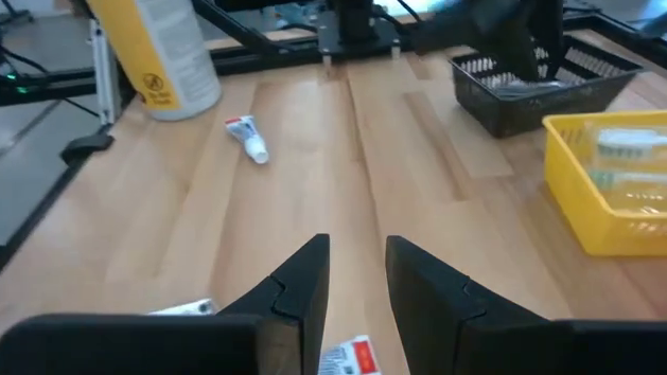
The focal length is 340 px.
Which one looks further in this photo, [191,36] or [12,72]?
[12,72]

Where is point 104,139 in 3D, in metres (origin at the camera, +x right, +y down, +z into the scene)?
(-0.290, -0.061, 0.430)

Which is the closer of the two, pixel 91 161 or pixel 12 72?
pixel 91 161

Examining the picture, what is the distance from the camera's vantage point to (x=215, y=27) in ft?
1.679

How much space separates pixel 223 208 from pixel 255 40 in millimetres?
321

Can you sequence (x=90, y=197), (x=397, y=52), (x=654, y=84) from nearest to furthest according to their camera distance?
(x=90, y=197)
(x=654, y=84)
(x=397, y=52)

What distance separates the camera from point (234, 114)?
453 millimetres

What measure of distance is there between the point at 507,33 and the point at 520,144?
5.20 inches

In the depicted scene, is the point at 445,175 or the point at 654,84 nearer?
the point at 445,175

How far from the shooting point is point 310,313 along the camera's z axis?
0.065 m

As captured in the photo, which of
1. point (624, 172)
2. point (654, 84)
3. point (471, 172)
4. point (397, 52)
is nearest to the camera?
point (624, 172)

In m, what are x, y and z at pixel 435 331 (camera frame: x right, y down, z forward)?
(0.020, 0.029, 0.069)

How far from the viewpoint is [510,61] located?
273mm

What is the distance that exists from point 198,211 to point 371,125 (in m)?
0.210

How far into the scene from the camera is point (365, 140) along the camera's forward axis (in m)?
0.380

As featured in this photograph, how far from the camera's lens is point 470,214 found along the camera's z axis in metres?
0.288

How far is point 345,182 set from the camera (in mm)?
333

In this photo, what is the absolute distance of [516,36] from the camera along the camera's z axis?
0.830 feet

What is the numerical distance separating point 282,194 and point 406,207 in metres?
0.117

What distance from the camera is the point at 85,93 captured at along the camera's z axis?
21.99 inches

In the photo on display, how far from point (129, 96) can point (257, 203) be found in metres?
0.346

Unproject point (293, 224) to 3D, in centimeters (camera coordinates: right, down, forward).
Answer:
(-3.5, 3.2, 30.1)

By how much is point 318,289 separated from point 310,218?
0.229 meters
